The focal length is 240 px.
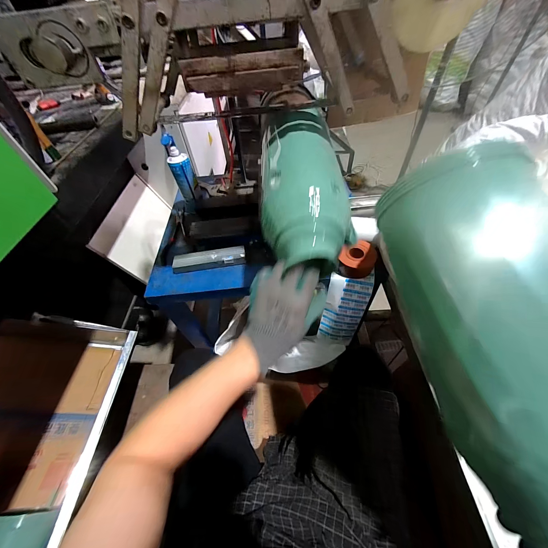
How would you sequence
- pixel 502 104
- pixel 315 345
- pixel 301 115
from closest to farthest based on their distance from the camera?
pixel 301 115
pixel 315 345
pixel 502 104

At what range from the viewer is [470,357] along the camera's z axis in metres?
0.201

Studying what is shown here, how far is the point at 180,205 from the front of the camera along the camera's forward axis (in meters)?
0.879

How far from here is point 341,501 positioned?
1.321ft

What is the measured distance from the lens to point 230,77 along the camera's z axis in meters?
0.379

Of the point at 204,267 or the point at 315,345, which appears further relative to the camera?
the point at 315,345

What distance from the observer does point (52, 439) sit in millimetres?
741

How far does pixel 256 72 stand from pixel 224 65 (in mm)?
51

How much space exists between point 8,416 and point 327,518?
100.2cm

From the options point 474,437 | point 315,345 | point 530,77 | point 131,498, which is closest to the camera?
point 474,437

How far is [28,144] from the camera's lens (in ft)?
2.046

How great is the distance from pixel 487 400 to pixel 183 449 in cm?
32.8

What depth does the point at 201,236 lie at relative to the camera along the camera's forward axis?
0.634 m

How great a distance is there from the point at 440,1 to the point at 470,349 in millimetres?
457

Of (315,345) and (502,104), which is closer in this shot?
(315,345)

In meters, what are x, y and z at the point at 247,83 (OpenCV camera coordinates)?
(-0.043, -0.307, 0.383)

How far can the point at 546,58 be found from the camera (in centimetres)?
117.3

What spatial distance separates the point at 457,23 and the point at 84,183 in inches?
40.23

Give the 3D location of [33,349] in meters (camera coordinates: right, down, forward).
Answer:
(-0.839, 0.262, 0.824)

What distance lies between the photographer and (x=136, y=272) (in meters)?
1.151

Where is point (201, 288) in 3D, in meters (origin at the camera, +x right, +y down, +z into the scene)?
(-0.195, 0.039, 0.639)

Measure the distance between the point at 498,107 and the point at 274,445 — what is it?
2.080 m

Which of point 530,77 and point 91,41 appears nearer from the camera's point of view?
point 91,41
